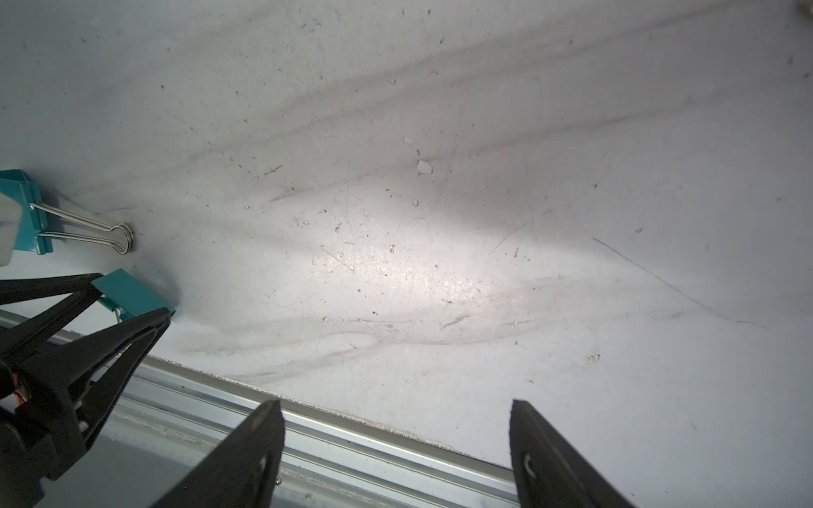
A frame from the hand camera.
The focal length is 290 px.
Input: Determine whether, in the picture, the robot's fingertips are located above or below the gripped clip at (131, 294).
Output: The robot's fingertips appear below the gripped clip at (131, 294) in the picture.
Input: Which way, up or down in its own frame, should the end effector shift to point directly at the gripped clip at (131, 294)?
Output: The gripper should go down.
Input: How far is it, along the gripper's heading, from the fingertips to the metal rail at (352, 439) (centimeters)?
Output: 8.0 cm more.
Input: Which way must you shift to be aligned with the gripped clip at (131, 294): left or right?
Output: Looks like left.
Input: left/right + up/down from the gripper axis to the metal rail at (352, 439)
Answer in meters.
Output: Move 0.037 m to the left and 0.138 m down.
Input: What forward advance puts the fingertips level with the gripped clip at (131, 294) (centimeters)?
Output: 10.9 cm ahead.
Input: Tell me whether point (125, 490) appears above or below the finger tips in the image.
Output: Point (125, 490) appears below the finger tips in the image.
